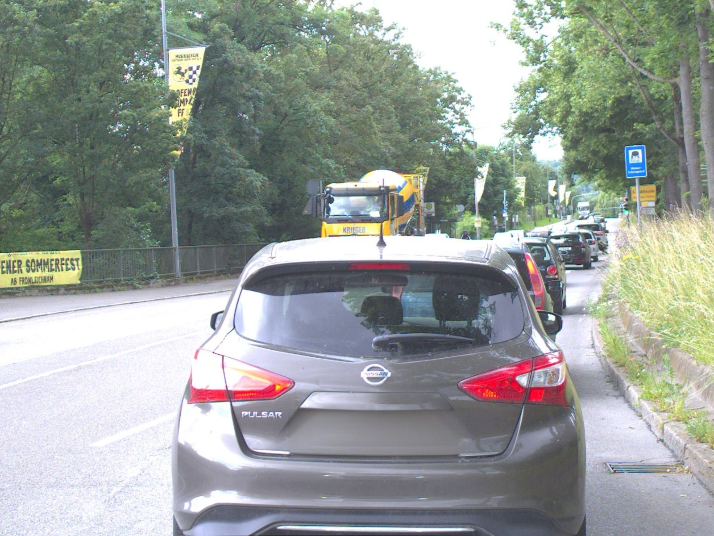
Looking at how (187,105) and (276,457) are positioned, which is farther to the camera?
(187,105)

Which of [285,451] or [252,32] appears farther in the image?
[252,32]

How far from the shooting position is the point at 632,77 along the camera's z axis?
4639 cm

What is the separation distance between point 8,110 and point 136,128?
3712 millimetres

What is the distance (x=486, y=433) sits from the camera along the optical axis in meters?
5.98

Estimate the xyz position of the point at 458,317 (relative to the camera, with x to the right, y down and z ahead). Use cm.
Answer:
(41, 20, 619)

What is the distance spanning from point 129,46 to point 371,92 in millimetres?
26092

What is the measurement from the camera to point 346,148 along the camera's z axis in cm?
6823

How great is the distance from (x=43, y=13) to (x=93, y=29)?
148cm

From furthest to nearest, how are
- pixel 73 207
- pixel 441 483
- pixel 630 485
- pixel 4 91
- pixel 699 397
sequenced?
pixel 73 207 > pixel 4 91 > pixel 699 397 > pixel 630 485 > pixel 441 483

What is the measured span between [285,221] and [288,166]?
16.2 feet

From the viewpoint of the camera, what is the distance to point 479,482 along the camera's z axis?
5939mm

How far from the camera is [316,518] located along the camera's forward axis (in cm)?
590

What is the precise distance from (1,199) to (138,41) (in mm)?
6578

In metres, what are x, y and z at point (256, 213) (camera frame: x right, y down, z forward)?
(-3.63, -1.96, 55.13)

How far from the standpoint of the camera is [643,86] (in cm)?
4625

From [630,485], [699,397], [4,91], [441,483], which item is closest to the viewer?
[441,483]

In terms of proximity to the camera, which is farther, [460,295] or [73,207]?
[73,207]

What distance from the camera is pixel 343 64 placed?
70858mm

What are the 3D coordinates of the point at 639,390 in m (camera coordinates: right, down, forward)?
(2.62, 1.12, 14.22)

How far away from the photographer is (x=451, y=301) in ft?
20.9

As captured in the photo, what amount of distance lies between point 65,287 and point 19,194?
481 cm

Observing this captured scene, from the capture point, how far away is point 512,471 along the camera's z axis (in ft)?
19.6
